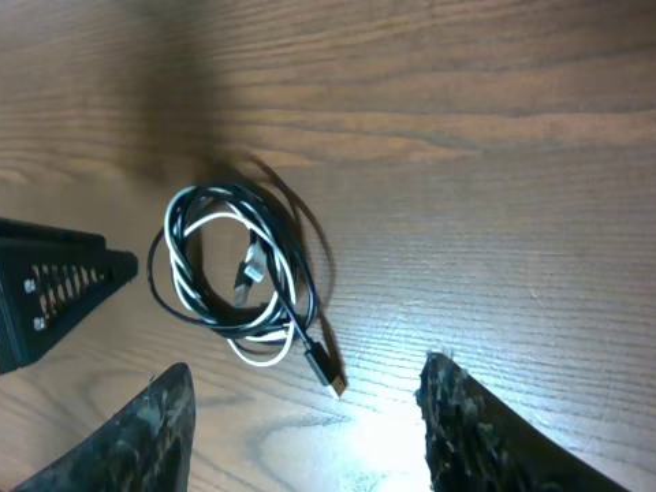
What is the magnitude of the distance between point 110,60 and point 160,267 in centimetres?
19.6

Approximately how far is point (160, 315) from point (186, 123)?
168 mm

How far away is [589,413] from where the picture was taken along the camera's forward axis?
0.25m

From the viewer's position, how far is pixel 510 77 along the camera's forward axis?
0.846 ft

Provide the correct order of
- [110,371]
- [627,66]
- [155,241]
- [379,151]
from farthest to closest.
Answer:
[110,371]
[155,241]
[379,151]
[627,66]

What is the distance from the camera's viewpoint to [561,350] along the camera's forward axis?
0.26 m

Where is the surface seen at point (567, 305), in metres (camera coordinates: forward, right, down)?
(0.254, 0.132, 0.033)

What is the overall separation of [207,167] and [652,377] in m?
0.32

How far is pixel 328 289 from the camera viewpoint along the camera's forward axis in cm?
31.4

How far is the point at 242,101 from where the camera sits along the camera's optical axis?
334 mm

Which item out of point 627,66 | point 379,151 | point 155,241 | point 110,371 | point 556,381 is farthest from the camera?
point 110,371

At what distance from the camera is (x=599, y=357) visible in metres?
0.25

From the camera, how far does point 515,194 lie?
0.857 ft

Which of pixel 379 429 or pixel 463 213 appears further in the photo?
pixel 379 429

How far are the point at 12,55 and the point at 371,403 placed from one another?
1.659 ft

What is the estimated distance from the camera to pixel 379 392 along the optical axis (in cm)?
30.4

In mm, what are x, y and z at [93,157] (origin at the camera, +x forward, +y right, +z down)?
(408, -225, -84)

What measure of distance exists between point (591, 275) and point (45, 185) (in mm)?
485

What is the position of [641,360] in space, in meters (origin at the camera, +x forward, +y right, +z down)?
(0.242, 0.163, 0.060)

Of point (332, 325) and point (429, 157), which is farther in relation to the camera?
point (332, 325)

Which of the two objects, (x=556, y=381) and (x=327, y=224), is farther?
(x=327, y=224)

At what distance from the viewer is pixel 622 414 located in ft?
0.81

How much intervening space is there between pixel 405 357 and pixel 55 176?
0.39 m
